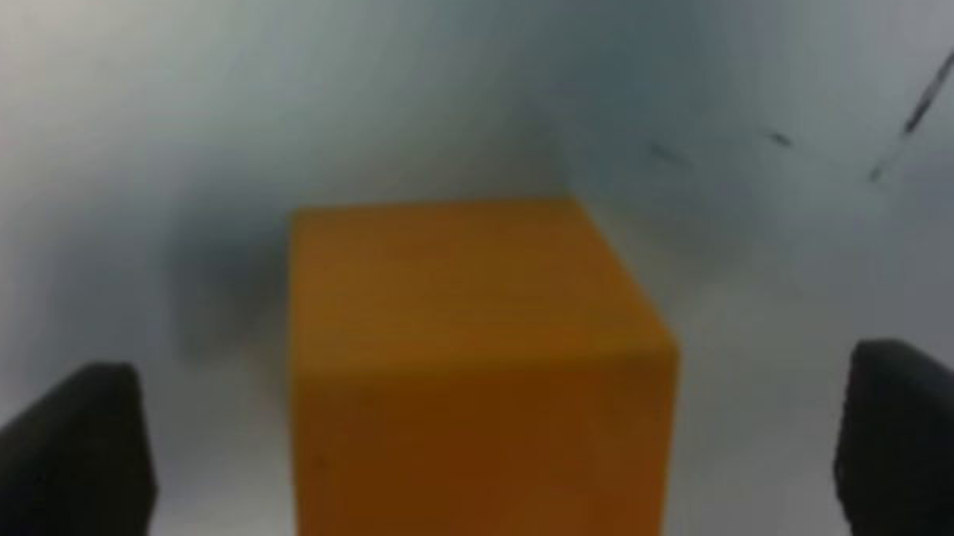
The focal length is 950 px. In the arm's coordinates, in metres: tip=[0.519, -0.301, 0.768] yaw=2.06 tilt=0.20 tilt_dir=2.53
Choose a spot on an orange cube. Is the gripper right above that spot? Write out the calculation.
Orange cube: at (480, 364)
Where the gripper would land: (483, 407)
Gap right in the picture ≈ -0.005 m
Gap up in the picture ≈ 0.018 m
Picture right, in the arm's axes = (cos(yaw), sin(yaw)) = (cos(2.06), sin(2.06)) = (-0.470, 0.883)
Picture up, in the arm's axes = (-sin(yaw), cos(yaw)) = (-0.883, -0.470)
Move = gap right × picture right + gap up × picture up = -0.005 × (-0.470, 0.883) + 0.018 × (-0.883, -0.470) = (-0.014, -0.013) m
New position = tip + move = (0.519, -0.301) + (-0.014, -0.013) = (0.505, -0.314) m
Length of the move = √((-0.014)² + (-0.013)²) = 0.019 m
Lined up (within 0.02 m)? 0.019 < 0.02, so yes
